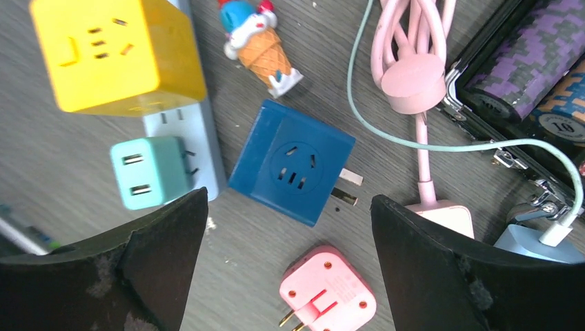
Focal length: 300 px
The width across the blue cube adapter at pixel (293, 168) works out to 5.7 centimeters.
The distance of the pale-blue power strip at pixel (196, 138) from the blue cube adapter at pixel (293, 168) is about 8.0 centimeters.
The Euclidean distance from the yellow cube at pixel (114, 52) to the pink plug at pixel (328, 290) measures 20.4 centimeters.
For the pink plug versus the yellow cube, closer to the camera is the yellow cube.
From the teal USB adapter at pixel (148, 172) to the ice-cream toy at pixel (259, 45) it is 10.5 centimeters.
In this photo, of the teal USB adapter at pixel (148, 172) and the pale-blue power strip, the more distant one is the pale-blue power strip.
